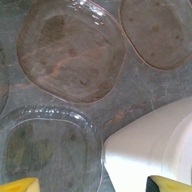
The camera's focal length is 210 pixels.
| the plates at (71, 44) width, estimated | 152 millimeters |
